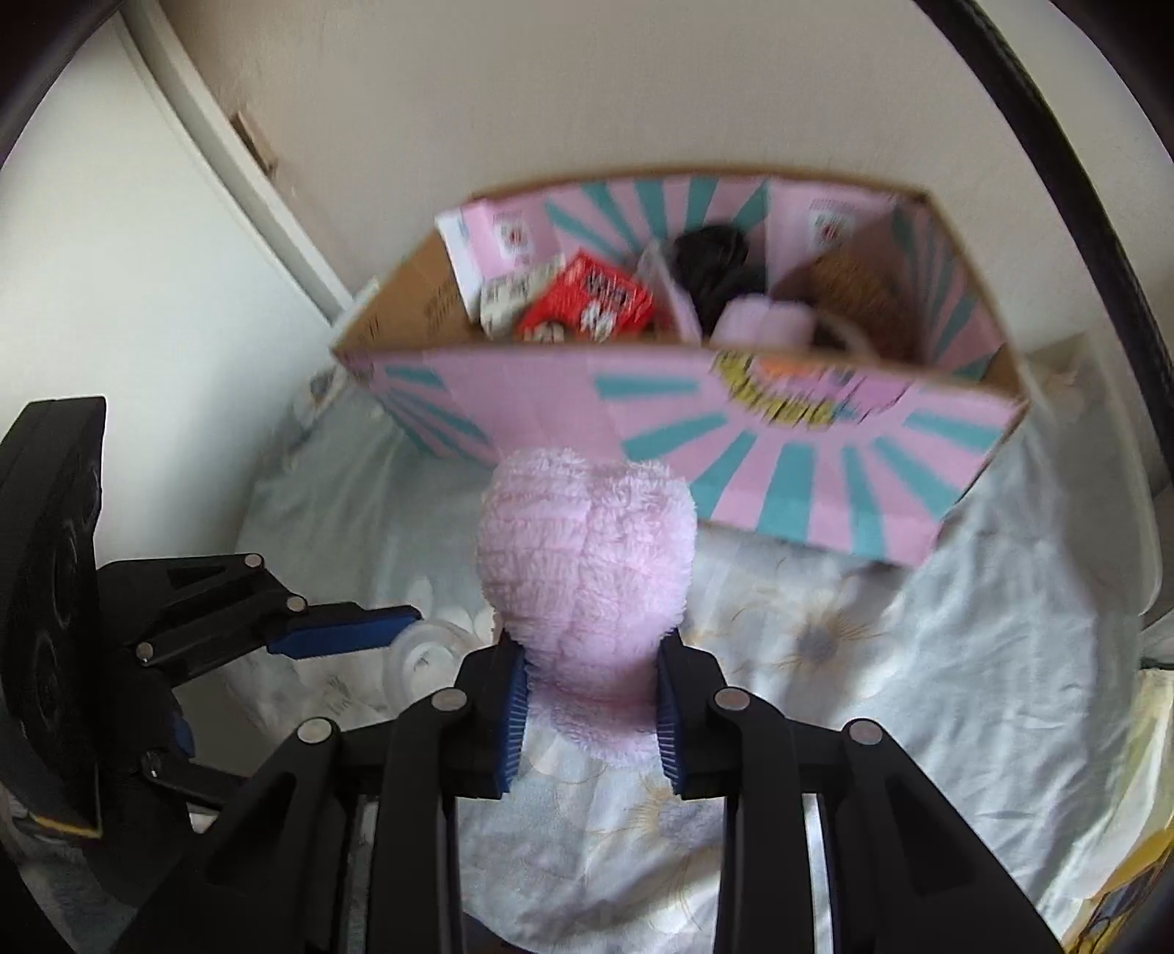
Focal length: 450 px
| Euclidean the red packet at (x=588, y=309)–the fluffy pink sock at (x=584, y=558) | 15 centimeters. |
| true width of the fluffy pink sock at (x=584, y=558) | 5 centimeters. |
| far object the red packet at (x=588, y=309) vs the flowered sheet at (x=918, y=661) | The red packet. |
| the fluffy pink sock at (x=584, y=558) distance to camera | 10 centimeters. |
